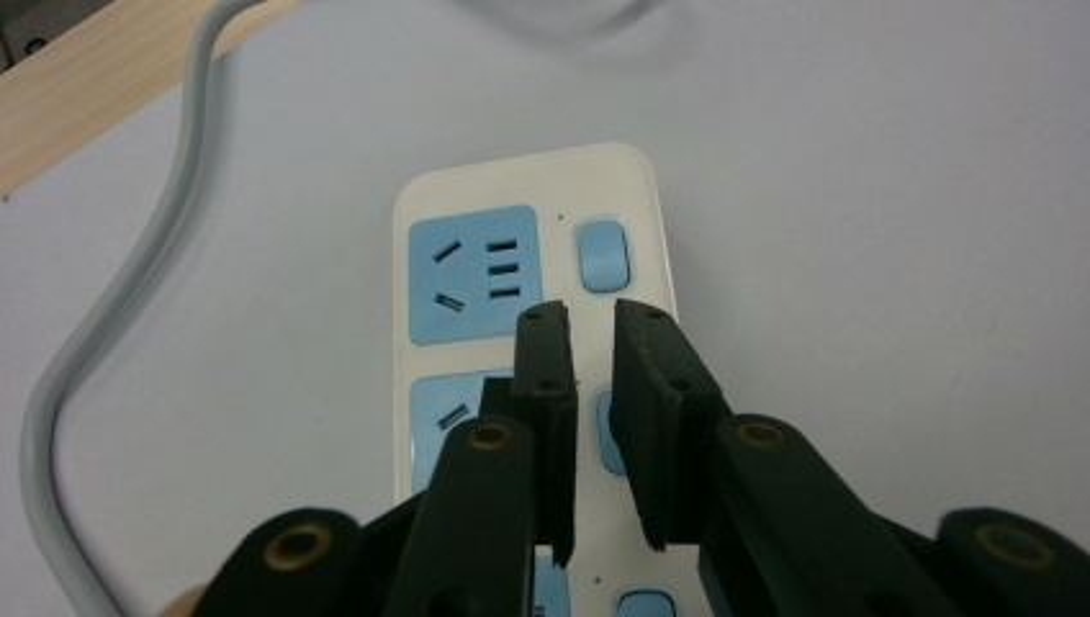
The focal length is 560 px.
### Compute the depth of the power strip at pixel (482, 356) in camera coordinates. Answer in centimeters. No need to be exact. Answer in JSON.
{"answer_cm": 13}

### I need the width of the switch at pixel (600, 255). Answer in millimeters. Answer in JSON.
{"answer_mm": 12}

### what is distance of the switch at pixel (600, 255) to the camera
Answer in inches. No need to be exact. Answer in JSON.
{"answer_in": 5}

